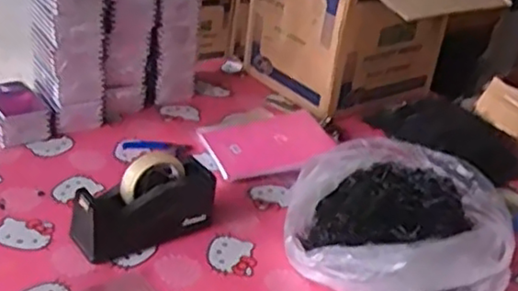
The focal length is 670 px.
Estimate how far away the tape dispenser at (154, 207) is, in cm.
95.0
